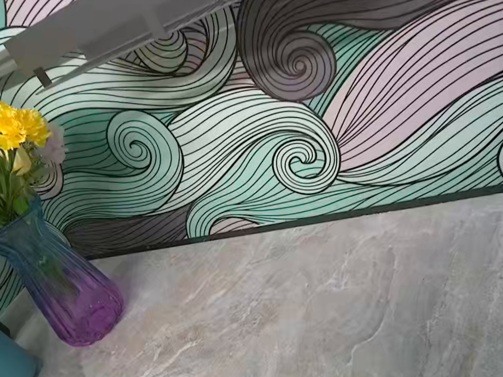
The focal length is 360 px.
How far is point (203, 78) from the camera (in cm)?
55.0
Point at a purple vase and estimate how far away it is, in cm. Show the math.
Location: (77, 297)
Endpoints: (8, 224), (105, 334)
Span in pixels = √((105 - 8)² + (334 - 224)²) = 147 px
Physical span ≈ 22.0 cm
Distance = focal length × physical span / span in pixels = 360 × 22.0 / 147 = 53.9 cm
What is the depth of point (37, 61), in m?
0.399
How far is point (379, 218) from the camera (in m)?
0.544
